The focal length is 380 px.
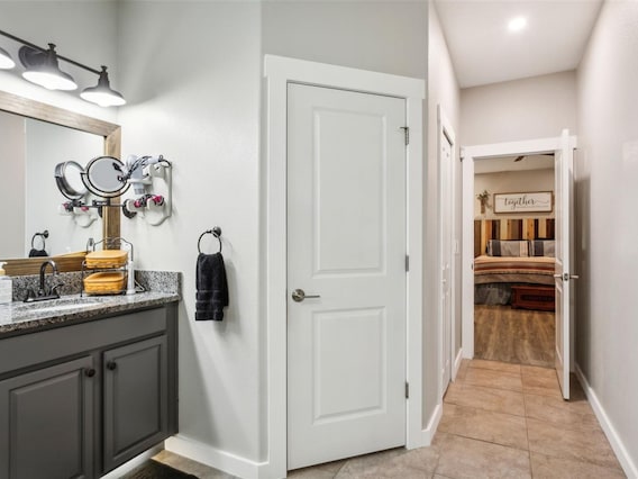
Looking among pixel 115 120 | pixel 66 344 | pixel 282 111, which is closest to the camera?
pixel 66 344

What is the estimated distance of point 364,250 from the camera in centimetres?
213

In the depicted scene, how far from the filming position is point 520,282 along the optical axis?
254 inches

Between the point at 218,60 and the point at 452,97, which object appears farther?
the point at 452,97

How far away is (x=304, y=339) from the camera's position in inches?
80.0

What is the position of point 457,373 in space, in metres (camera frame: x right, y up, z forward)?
(1.29, -1.25, 3.50)

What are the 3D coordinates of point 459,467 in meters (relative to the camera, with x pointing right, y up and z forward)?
(0.77, -1.24, 2.05)

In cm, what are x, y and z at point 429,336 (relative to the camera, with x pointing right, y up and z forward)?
(71, -62, 241)

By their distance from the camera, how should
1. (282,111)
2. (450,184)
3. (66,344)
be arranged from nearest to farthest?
(66,344) → (282,111) → (450,184)

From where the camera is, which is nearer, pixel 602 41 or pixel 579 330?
pixel 602 41

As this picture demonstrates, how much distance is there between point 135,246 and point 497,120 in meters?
3.55

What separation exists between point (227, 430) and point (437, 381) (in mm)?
1423

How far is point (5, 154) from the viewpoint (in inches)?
78.2

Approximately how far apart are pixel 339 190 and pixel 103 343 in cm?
139

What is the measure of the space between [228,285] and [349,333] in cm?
72

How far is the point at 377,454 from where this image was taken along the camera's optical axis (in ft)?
7.12

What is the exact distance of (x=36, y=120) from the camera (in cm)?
209

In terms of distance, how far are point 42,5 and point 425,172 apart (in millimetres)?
2339

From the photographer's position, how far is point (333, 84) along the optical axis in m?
2.04

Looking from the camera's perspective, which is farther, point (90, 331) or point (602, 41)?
point (602, 41)

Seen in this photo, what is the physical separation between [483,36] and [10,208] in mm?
3415

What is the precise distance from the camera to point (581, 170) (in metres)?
3.27

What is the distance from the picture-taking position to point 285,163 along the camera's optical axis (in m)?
1.98
